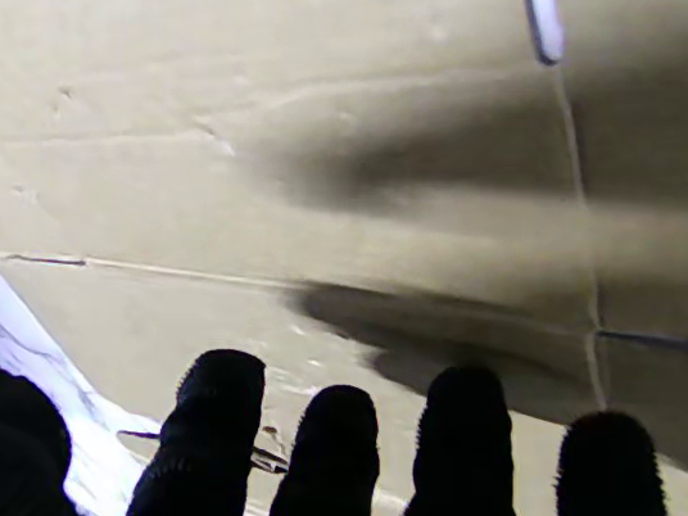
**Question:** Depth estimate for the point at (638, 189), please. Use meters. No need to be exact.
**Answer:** 0.11

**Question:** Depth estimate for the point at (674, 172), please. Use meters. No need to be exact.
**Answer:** 0.11

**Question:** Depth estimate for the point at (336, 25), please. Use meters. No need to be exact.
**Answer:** 0.11

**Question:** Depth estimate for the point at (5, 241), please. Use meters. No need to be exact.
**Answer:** 0.24

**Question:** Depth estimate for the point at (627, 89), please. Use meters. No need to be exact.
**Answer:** 0.10

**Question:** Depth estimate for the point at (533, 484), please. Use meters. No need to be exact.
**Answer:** 0.17

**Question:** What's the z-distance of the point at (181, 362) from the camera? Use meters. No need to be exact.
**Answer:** 0.24

